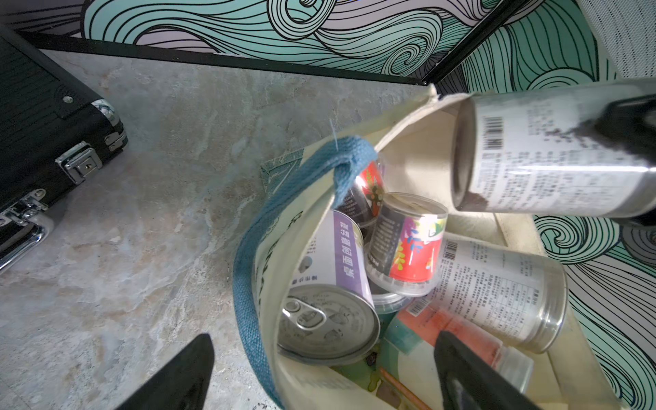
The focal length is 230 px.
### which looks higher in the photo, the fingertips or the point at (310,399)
The fingertips.

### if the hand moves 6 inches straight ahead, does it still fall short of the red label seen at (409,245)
No.

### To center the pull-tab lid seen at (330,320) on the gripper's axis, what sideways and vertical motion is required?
Right by 0.4 centimeters and down by 3.7 centimeters.

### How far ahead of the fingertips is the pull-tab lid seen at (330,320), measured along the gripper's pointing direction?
3.8 centimeters.

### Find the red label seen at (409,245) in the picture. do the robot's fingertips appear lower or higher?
Lower.

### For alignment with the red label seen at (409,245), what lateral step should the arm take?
Right by 6.8 centimeters.

